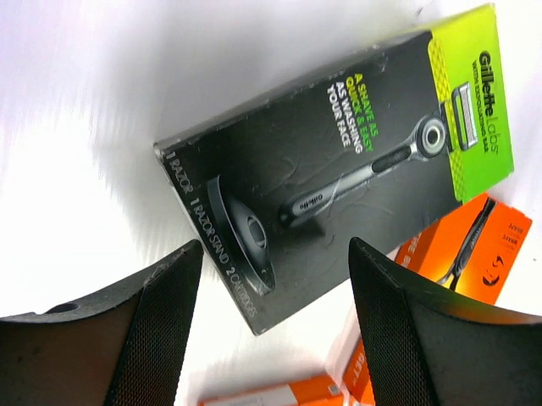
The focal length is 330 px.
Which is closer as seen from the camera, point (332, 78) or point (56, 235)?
point (332, 78)

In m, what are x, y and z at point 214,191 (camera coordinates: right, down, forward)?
(-0.025, -0.005, 0.135)

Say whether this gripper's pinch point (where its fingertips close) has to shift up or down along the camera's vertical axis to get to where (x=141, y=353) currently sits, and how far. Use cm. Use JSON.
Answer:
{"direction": "down", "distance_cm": 1.9}

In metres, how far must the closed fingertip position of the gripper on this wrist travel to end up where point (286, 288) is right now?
0.02

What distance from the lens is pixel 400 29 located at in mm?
211

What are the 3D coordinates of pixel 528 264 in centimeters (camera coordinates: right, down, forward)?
(24.4, 5.8, 31.6)

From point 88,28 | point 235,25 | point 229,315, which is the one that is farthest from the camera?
point 229,315

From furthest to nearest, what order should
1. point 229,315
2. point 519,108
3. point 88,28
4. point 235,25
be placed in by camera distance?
point 519,108 > point 229,315 > point 235,25 > point 88,28

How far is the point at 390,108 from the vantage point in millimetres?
156

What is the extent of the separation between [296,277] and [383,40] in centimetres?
15.8

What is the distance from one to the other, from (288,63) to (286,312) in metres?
0.14

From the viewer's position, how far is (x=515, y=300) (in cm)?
32.1

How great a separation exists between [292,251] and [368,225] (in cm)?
4.3

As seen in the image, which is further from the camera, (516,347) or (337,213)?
(337,213)

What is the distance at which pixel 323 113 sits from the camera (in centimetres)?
14.5

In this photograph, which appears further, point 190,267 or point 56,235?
point 56,235

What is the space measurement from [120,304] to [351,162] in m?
0.12

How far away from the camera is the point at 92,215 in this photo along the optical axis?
17.0 centimetres

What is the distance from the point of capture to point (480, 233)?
240 mm

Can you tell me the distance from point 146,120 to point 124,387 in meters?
0.13

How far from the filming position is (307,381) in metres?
0.24

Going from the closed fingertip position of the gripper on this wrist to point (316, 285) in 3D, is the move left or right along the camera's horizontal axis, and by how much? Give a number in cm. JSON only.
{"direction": "right", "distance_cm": 2.1}

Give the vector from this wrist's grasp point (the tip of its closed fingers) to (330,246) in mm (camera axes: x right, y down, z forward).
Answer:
(28, 2, 12)

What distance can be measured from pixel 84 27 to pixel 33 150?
0.06 m

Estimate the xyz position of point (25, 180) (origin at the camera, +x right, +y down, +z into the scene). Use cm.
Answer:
(-11.9, -1.1, 15.6)

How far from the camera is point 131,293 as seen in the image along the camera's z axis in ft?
0.28

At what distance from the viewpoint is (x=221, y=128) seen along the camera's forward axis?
13.1 cm
